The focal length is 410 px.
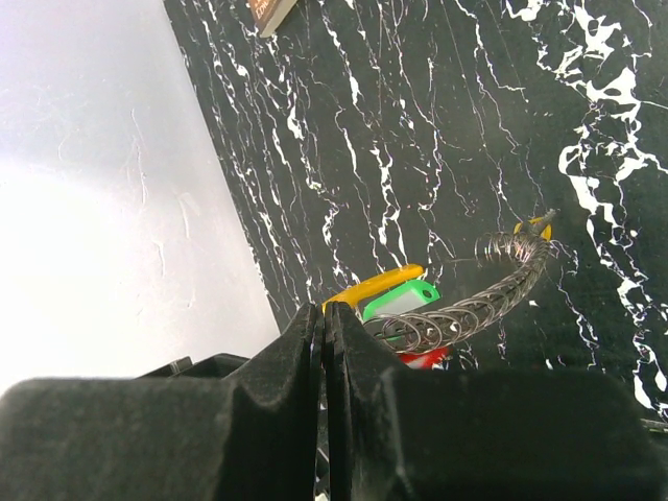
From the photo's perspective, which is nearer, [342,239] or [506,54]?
[506,54]

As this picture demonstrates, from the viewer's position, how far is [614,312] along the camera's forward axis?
0.301 meters

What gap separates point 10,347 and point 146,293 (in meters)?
0.195

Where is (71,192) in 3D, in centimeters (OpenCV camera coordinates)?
(-41.4, -9.7, 64.0)

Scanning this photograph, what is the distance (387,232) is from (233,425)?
428 mm

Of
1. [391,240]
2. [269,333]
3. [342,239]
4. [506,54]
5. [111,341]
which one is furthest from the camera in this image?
[269,333]

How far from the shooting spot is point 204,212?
0.758m

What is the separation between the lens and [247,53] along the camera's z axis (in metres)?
0.567

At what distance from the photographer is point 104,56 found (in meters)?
0.681

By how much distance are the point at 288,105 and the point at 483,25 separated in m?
0.282

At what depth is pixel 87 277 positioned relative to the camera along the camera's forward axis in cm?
64.5

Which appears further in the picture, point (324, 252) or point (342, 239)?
point (324, 252)

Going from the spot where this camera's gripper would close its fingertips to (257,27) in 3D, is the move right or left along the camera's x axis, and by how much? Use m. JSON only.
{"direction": "left", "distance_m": 0.089}

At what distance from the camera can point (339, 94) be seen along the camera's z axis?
453mm

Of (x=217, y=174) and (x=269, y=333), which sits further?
(x=269, y=333)

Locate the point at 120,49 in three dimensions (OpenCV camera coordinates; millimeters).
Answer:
(-367, -351, 696)

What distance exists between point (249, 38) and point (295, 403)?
1.923ft

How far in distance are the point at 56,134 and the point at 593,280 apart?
2.423ft

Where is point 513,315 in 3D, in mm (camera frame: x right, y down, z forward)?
(160, 55, 367)

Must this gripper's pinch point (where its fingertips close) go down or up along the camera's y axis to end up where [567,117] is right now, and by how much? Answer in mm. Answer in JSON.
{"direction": "up", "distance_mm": 113}

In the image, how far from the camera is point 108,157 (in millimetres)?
673

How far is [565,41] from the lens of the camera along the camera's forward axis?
27.3 cm

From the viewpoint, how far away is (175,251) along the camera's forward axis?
725 mm

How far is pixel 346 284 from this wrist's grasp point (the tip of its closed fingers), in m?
0.407

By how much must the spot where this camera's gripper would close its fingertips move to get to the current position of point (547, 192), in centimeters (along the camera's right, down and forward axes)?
(17.1, -6.4, 16.3)

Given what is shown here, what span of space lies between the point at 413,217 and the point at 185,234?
46.9 cm

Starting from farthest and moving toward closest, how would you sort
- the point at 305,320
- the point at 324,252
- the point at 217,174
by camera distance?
the point at 217,174 → the point at 324,252 → the point at 305,320
